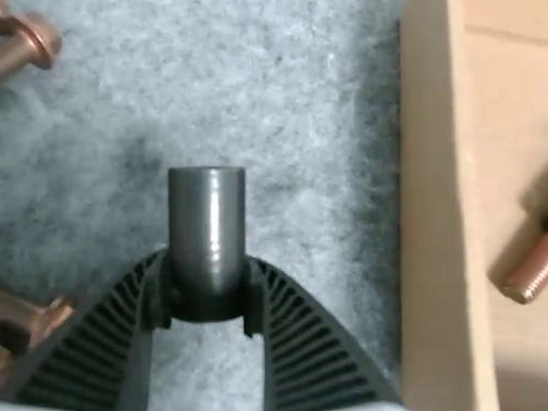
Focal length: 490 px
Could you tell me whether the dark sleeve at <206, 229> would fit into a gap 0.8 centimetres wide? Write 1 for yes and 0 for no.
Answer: 0
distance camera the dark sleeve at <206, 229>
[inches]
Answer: It's 4.6 inches away.
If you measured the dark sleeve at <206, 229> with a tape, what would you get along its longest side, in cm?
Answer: About 3.7 centimetres.
